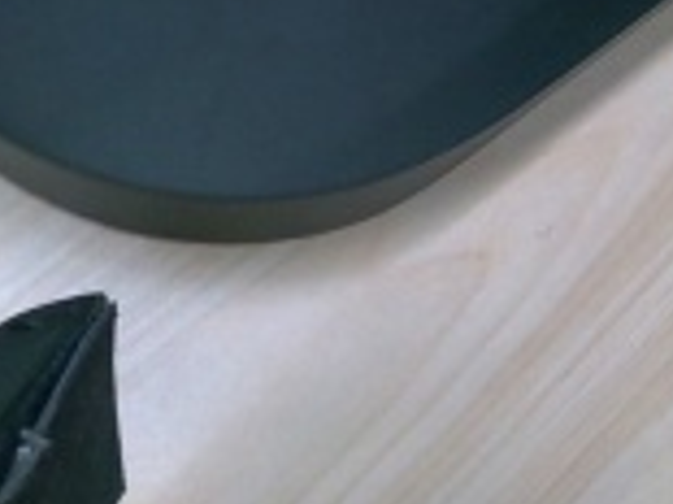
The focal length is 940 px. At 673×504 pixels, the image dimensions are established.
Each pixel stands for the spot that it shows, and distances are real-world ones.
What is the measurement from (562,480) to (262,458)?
5.9cm

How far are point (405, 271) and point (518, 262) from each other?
24mm

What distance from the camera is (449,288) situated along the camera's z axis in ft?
0.627

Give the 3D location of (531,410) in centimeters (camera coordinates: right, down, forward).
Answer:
(3.9, 3.2, 18.7)

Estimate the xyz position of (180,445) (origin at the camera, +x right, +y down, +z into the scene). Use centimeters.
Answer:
(-2.9, 3.6, 17.5)

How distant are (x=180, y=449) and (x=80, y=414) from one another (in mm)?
90

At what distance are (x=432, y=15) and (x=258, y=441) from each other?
0.099m

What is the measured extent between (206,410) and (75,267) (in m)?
0.037

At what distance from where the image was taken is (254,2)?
201mm

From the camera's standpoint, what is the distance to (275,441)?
6.99 inches

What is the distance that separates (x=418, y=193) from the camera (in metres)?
0.196

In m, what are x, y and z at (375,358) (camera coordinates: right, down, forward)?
(0.008, 0.021, 0.185)

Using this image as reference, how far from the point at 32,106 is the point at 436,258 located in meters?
0.086

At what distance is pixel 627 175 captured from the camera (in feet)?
0.670

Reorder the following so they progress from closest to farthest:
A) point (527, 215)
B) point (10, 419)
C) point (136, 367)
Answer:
point (10, 419) → point (136, 367) → point (527, 215)

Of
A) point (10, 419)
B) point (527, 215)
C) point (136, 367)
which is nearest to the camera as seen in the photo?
point (10, 419)

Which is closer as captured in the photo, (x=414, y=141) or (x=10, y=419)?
(x=10, y=419)

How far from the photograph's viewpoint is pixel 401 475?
180 millimetres

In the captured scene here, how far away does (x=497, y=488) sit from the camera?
18.2cm

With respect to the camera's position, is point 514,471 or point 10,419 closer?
point 10,419

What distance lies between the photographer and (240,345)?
181mm

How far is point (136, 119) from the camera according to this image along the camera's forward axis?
0.625 ft

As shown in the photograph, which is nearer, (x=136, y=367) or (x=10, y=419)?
(x=10, y=419)
